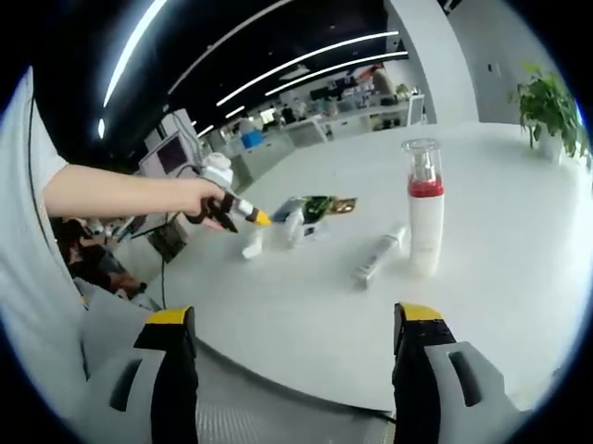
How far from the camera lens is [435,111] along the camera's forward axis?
5.773ft

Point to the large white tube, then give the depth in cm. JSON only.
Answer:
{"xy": [251, 246], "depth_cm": 39.0}

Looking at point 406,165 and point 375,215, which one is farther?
point 406,165

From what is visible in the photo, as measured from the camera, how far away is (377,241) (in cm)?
30.1

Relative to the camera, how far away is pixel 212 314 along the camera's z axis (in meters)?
0.30

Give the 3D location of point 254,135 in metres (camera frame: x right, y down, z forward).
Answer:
(-0.642, -1.430, 2.949)

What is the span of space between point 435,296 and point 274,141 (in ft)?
9.09

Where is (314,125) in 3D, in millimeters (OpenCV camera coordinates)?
(216, -1003, 1838)

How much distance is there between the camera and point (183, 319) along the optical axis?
81 mm

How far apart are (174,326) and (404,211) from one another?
0.38 meters

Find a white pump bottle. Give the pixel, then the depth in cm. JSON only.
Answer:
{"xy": [424, 217], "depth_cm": 16.5}

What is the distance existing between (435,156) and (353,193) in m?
0.33

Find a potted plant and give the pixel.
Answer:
(547,110)

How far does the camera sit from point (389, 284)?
0.23 metres

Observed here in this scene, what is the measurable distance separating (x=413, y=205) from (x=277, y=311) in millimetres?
224

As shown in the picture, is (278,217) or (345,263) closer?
(345,263)

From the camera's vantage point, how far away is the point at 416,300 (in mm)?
189

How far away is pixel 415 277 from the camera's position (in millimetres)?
215

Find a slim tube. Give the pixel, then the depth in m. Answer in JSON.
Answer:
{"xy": [378, 256], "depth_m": 0.236}

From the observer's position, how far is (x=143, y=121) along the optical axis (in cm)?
47.7

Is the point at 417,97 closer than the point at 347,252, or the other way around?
the point at 347,252
